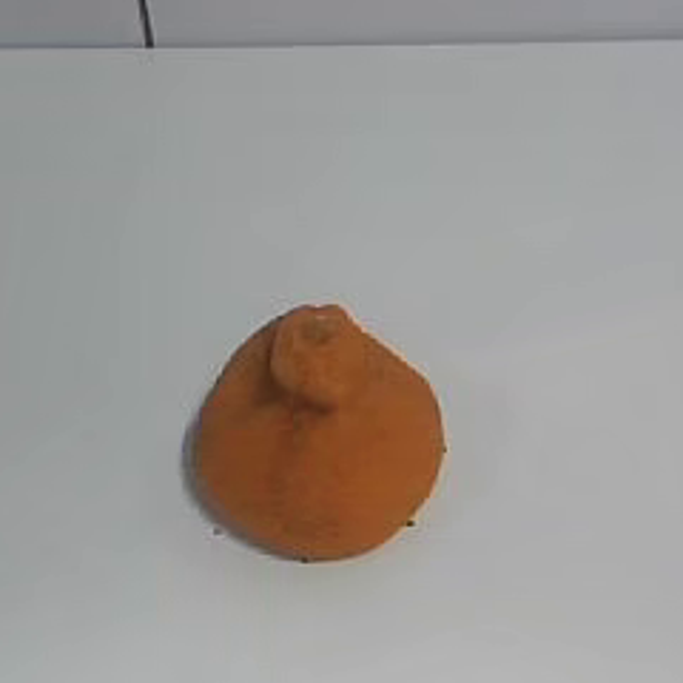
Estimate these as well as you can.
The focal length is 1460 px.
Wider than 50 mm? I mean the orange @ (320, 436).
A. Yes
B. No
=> A
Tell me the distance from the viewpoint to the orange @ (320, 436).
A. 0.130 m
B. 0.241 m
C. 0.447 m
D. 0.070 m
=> C
